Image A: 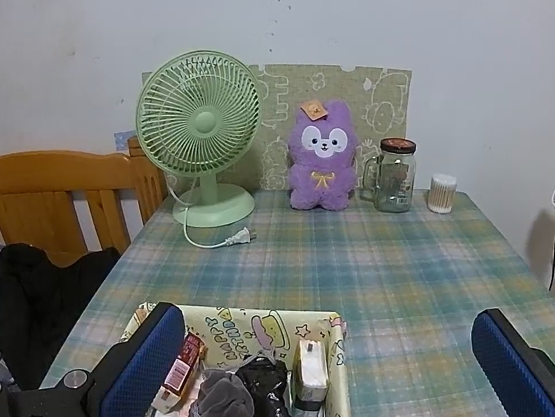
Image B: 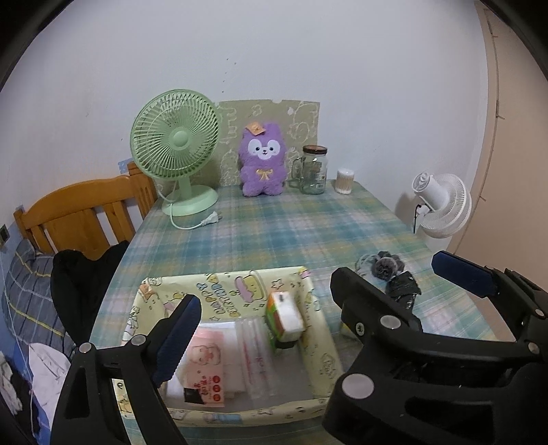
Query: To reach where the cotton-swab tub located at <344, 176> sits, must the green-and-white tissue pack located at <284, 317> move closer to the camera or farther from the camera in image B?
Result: farther
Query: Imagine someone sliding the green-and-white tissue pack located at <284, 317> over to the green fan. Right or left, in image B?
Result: left
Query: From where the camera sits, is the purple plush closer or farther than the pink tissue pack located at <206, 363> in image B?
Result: farther
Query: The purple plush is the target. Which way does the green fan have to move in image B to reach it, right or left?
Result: right
